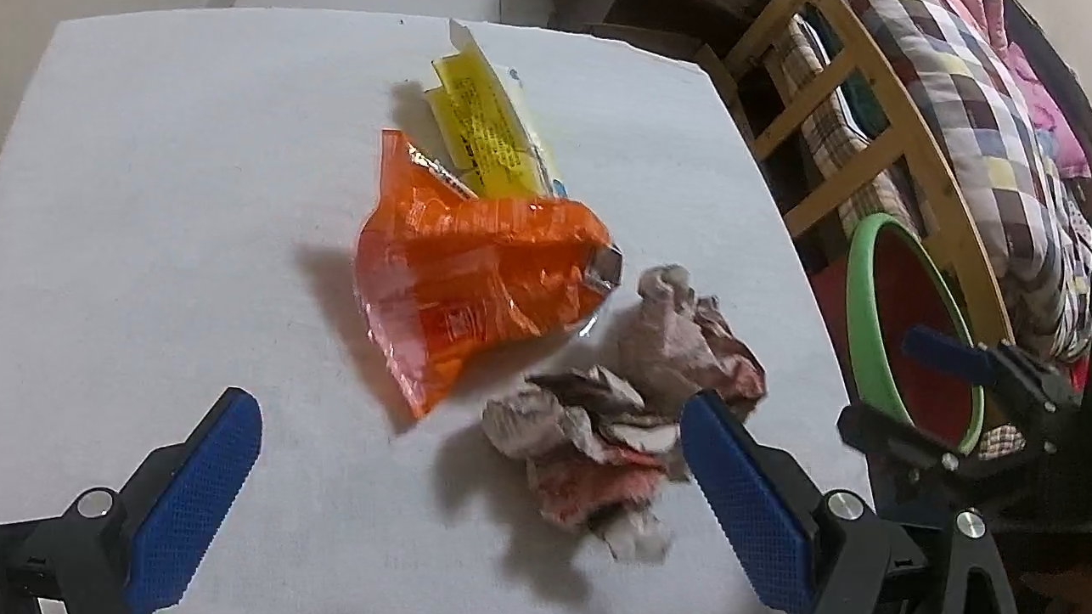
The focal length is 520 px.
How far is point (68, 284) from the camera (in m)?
0.19
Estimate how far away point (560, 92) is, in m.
0.35
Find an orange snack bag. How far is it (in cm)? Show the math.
Position in the image: (454, 274)
Opposite edges: (395, 131), (520, 338)
Apparent size = sqrt((520 - 395)^2 + (338 - 131)^2) = 242 px
Physical size: about 9.9 cm
Distance = focal length * physical size / apparent size = 520 * 9.9 / 242 = 21.3 cm
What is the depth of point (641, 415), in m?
0.20
